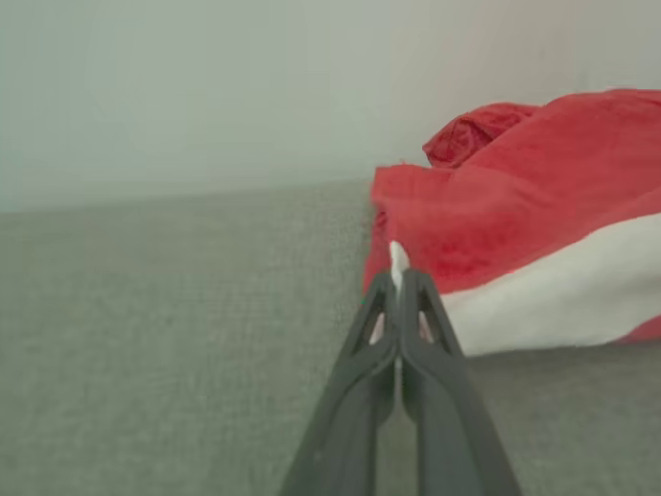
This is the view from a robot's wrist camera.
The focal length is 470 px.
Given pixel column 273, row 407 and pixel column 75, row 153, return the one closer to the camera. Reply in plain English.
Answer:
That would be pixel column 273, row 407.
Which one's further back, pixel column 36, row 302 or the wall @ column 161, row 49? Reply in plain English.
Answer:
The wall @ column 161, row 49 is further away.
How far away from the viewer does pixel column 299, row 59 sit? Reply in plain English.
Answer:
Roughly 350 mm.
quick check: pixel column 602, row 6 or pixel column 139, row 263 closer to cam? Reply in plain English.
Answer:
Pixel column 139, row 263 is closest.
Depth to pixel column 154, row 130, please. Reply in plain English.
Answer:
Pixel column 154, row 130 sits about 368 mm away.
